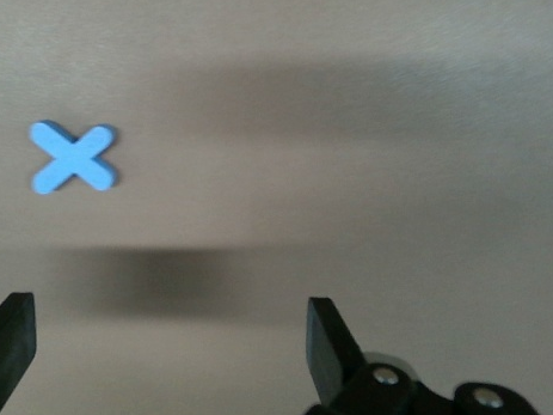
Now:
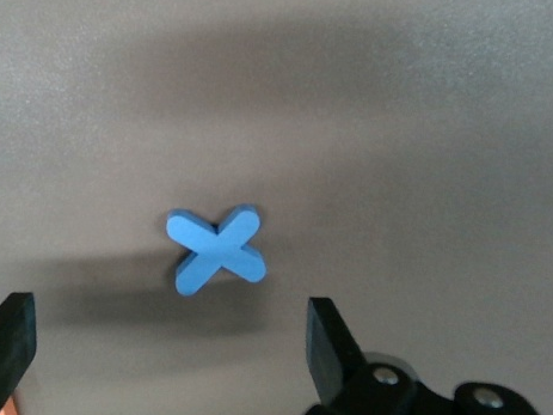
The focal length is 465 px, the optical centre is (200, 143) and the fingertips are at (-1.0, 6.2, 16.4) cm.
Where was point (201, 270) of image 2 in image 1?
[55, 175]
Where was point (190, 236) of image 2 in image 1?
[49, 142]
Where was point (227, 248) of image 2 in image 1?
[78, 156]
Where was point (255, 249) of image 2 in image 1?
[109, 165]
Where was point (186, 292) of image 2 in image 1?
[42, 191]
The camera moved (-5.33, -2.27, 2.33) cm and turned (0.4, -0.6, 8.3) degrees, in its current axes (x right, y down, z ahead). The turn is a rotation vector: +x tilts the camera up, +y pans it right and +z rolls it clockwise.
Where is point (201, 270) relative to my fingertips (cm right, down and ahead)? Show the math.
Match in image 1: (55, 175)
Lens distortion: small
Corrected for the turn = (55, 175) rotated by (-0.4, 0.6, -8.3) degrees = (67, 198)
Shift in x = 67 − 201 = -134 px
Pixels from centre = 67 − 200 = -133 px
Depth = (focal length × move right − pixels from centre × move ahead) / shift = (465 × (-5.33) − (-133) × 2.33) / (-134) = (-2478.45 − (-309.89)) / (-134) = -2168.56 / (-134) = 16.2 cm
Right of the camera = (x − centre x) × depth / focal length = (201 − 200) × 16.2 / 465 = 0.0 cm
Down from the camera = (y − centre y) × depth / focal length = (270 − 143) × 16.2 / 465 = 4.4 cm
From the fingertips = (right, down, depth) − fingertips = (0.0, 4.4, 16.2) − (-1.0, 6.2, 16.4) = (1.0, -1.8, -0.2) cm
Between the fingers? maybe
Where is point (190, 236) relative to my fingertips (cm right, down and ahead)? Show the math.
Match in image 1: (49, 142)
Lens distortion: small
Corrected for the turn = (49, 142) rotated by (-0.4, 0.6, -8.3) degrees = (56, 167)
Shift in x = 56 − 190 = -134 px
Pixels from centre = 56 − 200 = -144 px
Depth = (focal length × move right − pixels from centre × move ahead) / shift = (465 × (-5.33) − (-144) × 2.33) / (-134) = (-2478.45 − (-335.52)) / (-134) = -2142.93 / (-134) = 16.0 cm
Right of the camera = (x − centre x) × depth / focal length = (190 − 200) × 16.0 / 465 = -0.3 cm
Down from the camera = (y − centre y) × depth / focal length = (236 − 143) × 16.0 / 465 = 3.2 cm
From the fingertips = (right, down, depth) − fingertips = (-0.3, 3.2, 16.0) − (-1.0, 6.2, 16.4) = (0.7, -3.0, -0.4) cm
Between the fingers? no
